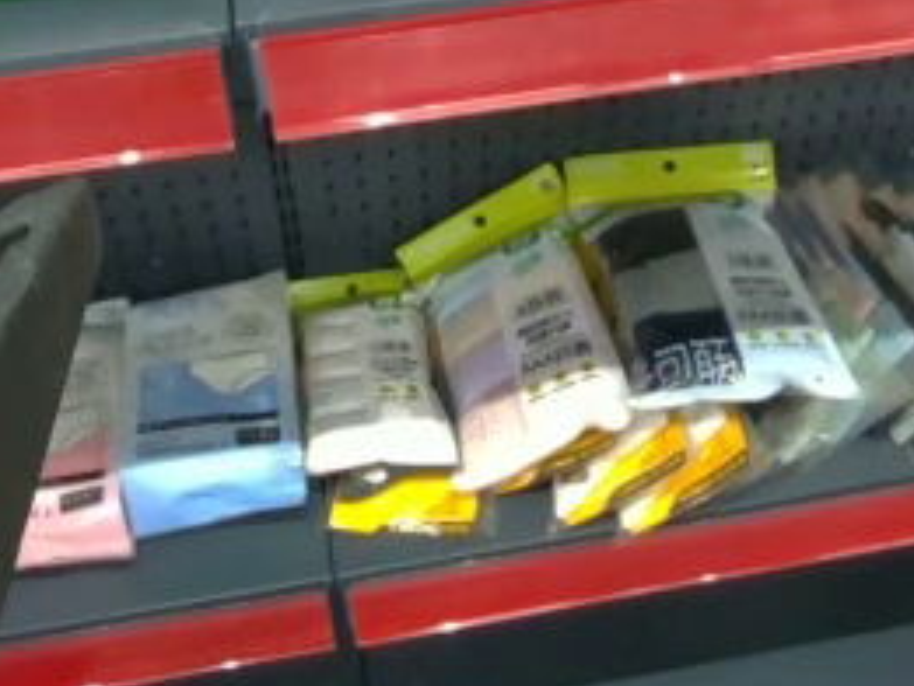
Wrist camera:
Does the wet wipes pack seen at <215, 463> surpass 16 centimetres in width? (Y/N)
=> N
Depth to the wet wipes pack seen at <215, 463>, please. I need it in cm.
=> Around 73.6 centimetres
